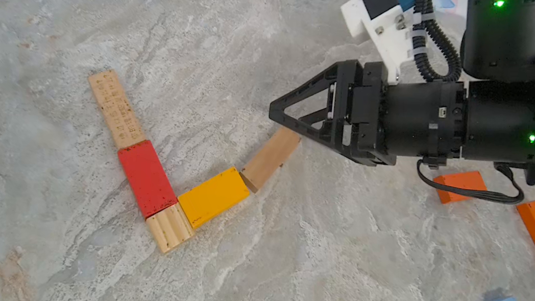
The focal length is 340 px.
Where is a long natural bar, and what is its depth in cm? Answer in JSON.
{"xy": [117, 108], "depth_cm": 30.8}
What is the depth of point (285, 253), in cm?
31.8
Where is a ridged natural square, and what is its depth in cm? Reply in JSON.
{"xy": [171, 228], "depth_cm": 28.2}
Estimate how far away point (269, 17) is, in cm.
43.3
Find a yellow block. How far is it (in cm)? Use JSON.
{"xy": [213, 196], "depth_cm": 30.4}
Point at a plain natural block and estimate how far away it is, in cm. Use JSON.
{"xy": [271, 159], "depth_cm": 33.8}
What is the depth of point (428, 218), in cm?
38.5
